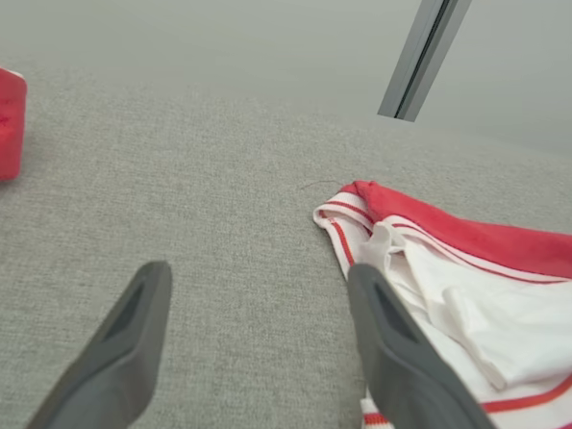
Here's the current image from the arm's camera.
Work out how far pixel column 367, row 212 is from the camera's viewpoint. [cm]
About 24.2 cm.
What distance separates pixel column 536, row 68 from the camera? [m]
0.729 m or so.
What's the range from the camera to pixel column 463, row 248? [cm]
About 23.6 cm from the camera.
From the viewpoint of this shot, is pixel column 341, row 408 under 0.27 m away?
yes
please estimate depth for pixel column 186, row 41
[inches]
Close to 26.8 in.
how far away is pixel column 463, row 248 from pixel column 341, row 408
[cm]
Roughly 11.0 cm.
